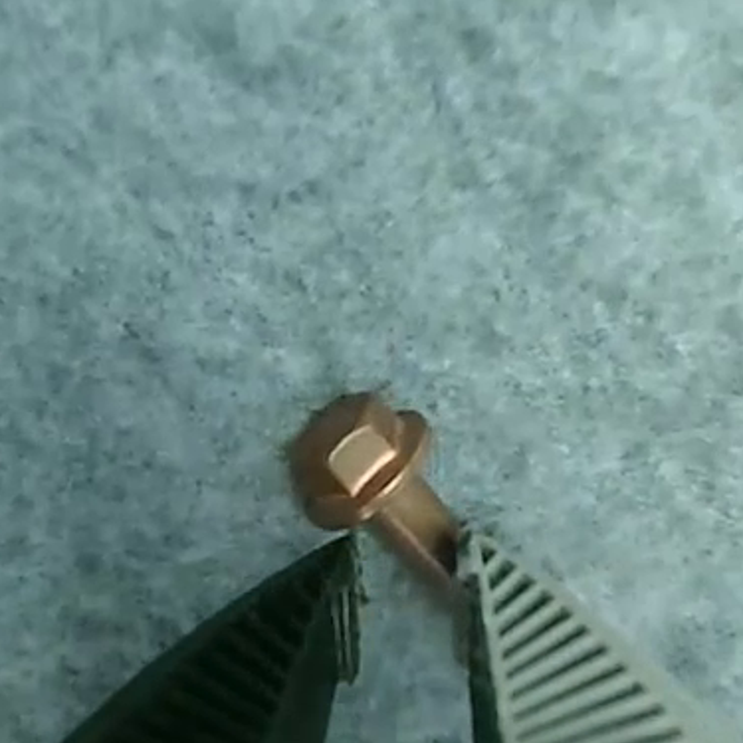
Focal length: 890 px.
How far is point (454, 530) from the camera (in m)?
0.132
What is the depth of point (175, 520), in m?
0.134
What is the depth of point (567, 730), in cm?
8.8
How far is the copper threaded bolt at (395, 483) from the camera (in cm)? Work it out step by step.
Actual span ≈ 2.5 cm
Opposite edges: (299, 434), (449, 511)
Span in the image = √((449 - 299)² + (511 - 434)²) = 169 px
Distance = focal length × actual span / span in the image = 890 × 2.5 / 169 = 13.2 cm
